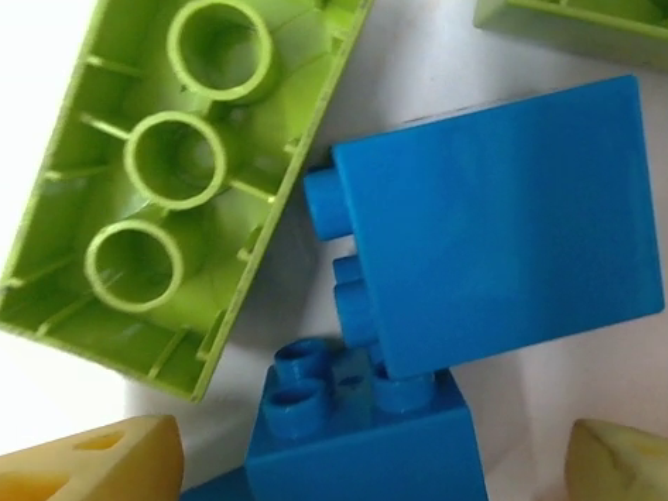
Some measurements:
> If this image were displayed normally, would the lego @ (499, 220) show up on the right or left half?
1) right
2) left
1)
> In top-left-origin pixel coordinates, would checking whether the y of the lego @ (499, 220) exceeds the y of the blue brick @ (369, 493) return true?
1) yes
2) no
2)
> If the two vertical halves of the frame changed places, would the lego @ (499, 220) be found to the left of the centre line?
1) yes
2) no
1)
